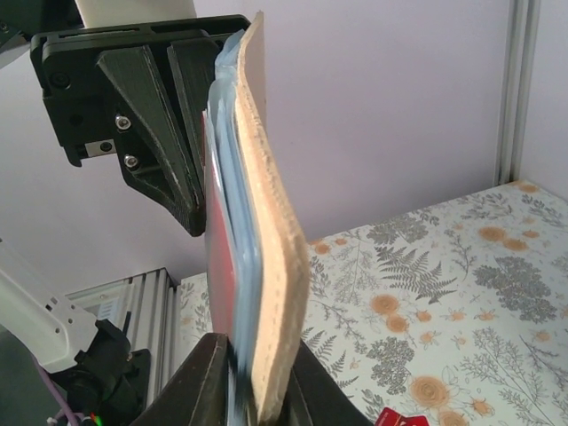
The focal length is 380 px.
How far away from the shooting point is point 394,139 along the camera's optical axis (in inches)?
28.89

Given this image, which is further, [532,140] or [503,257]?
[532,140]

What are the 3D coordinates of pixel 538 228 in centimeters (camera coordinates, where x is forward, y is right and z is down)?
(66.6, 41.7, 2.6)

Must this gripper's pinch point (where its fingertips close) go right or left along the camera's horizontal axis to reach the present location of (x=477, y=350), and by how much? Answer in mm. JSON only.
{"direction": "right", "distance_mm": 250}

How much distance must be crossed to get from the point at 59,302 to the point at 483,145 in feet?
2.552

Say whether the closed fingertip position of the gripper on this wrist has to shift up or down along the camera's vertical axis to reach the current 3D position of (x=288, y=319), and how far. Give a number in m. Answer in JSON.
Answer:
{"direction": "up", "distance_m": 0.017}

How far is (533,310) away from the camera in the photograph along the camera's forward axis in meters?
0.536

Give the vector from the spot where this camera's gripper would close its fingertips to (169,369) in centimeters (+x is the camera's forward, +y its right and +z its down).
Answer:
(47.3, -17.0, 20.6)

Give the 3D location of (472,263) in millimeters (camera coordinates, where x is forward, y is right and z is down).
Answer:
(628, 296, 79)

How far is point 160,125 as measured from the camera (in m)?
0.135

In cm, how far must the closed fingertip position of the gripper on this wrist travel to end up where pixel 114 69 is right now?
11.5

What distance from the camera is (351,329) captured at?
1.848ft

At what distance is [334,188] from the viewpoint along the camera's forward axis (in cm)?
75.8

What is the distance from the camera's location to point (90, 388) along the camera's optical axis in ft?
1.357

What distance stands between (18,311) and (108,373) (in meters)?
0.127

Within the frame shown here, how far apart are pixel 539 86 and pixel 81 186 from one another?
81.5cm

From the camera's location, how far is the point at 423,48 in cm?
65.9

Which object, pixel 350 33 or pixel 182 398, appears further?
pixel 350 33

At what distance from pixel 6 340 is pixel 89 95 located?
752mm

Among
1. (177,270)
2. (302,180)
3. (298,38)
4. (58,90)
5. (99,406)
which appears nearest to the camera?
(58,90)

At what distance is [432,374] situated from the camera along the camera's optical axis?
19.11 inches

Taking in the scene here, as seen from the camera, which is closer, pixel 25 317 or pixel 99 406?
pixel 25 317

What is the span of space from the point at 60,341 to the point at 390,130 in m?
0.623

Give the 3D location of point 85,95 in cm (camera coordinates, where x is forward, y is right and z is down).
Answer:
(15.4, -8.4, -5.0)

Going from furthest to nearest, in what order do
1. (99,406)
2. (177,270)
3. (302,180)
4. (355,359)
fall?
(177,270) → (302,180) → (355,359) → (99,406)

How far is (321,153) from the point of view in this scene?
717 mm

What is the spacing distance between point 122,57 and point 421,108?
0.662 meters
